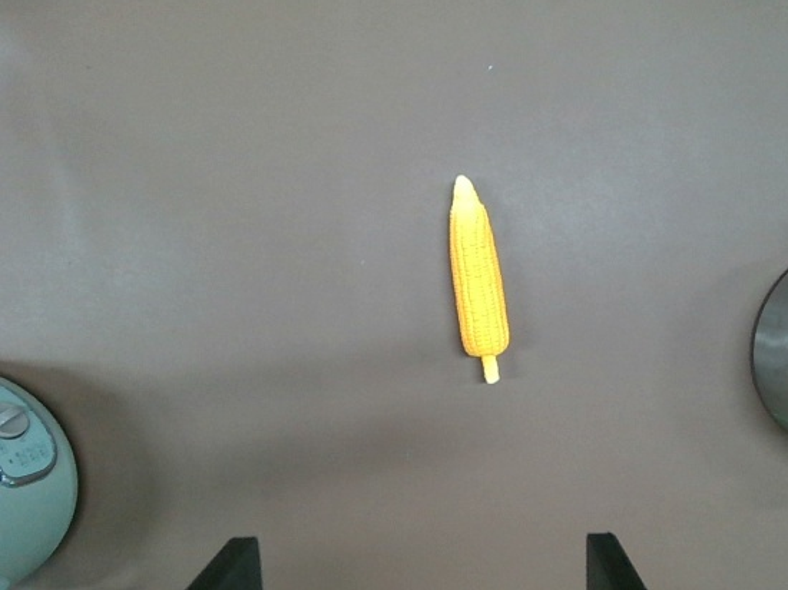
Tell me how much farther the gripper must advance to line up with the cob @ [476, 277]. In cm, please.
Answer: About 39.3 centimeters.
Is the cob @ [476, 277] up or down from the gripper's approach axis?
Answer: The gripper should go up.
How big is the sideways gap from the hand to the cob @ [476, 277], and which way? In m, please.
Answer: I'd say 0.028 meters right.
